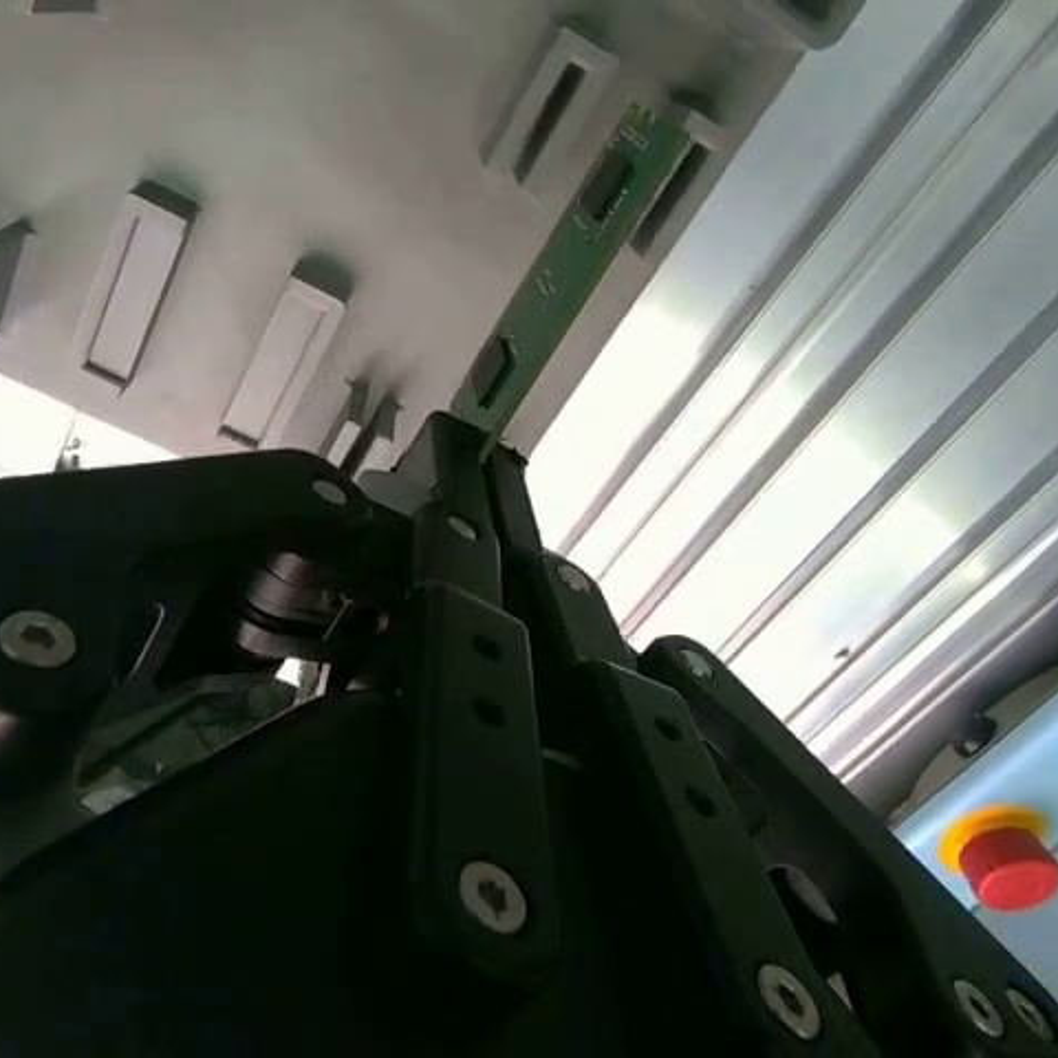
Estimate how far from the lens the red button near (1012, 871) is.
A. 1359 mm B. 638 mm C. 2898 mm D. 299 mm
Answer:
D.
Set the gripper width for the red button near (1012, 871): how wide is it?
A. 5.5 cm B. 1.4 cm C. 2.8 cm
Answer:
C.
